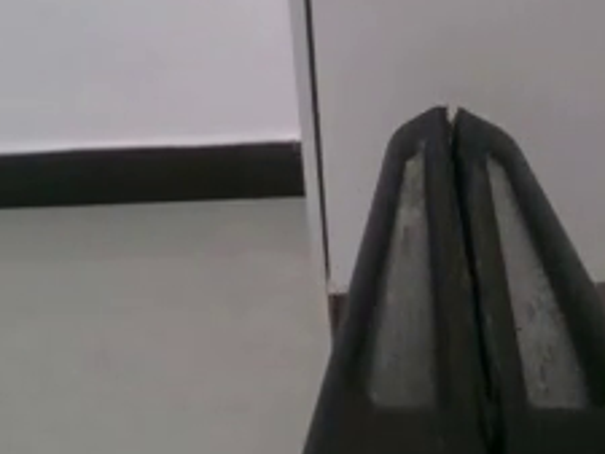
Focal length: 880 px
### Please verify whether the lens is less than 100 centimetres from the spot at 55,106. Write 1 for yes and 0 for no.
1

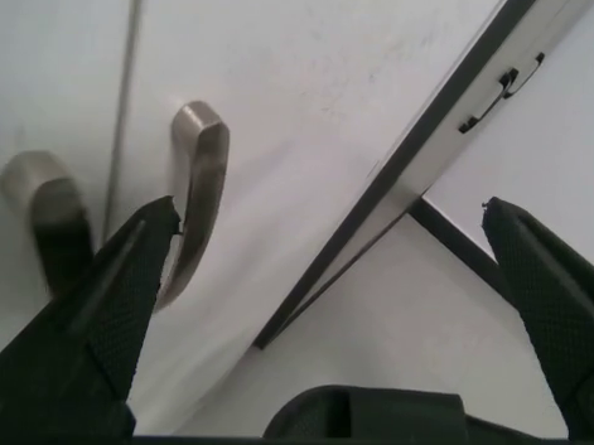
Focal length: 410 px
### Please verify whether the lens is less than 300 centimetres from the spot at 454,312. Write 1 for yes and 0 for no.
1

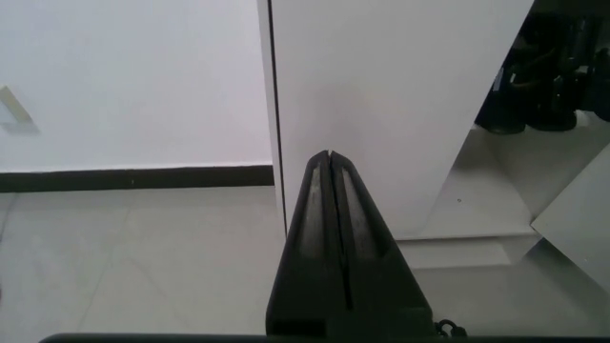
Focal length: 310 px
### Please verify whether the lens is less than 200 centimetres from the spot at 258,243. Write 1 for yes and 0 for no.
1

